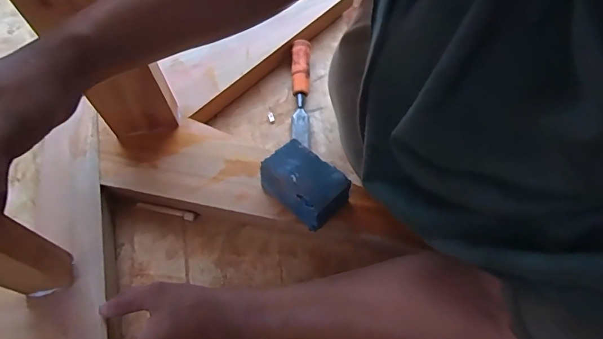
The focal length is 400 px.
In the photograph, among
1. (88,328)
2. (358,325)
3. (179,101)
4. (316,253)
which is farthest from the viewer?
(179,101)

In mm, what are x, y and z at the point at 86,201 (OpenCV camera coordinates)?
(-245, 37, 461)

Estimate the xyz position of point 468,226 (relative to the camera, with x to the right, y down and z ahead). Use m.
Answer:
(0.103, 0.035, 0.250)

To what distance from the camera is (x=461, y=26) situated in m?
0.184

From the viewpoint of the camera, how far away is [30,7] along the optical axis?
326 millimetres

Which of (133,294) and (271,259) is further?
(271,259)

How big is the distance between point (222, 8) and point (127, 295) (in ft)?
0.911

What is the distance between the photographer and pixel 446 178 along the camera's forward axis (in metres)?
0.243

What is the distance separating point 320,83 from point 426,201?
35.1cm

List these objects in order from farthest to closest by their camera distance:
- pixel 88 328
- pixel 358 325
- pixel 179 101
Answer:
pixel 179 101 > pixel 88 328 > pixel 358 325

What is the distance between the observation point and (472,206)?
0.236 metres

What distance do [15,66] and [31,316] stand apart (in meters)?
0.258

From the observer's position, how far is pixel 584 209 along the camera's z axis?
17.5cm

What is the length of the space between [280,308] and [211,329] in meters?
0.066

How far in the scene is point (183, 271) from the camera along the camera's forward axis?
454mm

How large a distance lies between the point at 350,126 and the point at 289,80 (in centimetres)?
22.6

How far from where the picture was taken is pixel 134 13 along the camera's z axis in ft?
0.971

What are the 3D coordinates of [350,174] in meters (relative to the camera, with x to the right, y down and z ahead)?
(0.062, 0.006, 0.515)

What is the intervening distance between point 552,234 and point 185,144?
15.59 inches

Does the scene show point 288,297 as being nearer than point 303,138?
Yes

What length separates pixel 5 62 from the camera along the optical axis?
0.877 ft

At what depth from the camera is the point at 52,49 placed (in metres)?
0.272

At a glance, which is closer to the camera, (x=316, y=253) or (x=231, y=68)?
(x=316, y=253)
